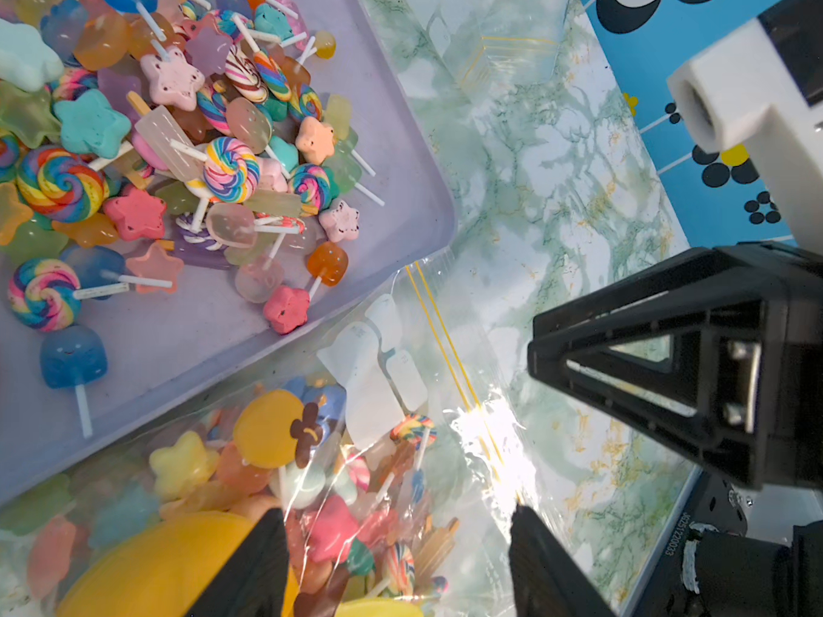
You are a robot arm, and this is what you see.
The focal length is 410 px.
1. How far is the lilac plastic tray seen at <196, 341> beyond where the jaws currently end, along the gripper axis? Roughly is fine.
Looking down the gripper's axis, the fingertips are behind the lilac plastic tray seen at <196, 341> by 10 centimeters.
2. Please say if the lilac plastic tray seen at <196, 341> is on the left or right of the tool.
Relative to my fingers, the lilac plastic tray seen at <196, 341> is on my left.
